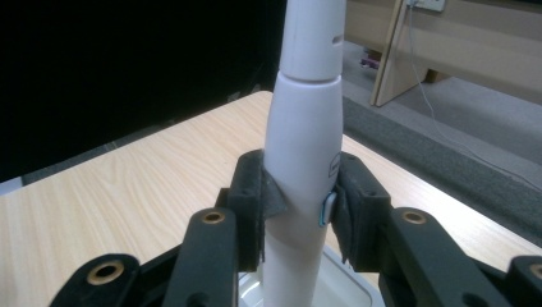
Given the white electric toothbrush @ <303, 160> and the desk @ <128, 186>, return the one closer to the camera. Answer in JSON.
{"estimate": "white electric toothbrush"}
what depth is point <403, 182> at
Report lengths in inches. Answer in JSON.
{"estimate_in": 16.2}
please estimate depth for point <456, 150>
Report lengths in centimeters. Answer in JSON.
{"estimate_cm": 143.8}
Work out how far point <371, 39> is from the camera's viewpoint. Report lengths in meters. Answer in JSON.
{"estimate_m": 1.573}
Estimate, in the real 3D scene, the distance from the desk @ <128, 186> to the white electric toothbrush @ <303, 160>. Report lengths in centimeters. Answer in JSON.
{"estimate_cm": 39.9}
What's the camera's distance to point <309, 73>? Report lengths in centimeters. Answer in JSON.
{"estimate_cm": 7.3}
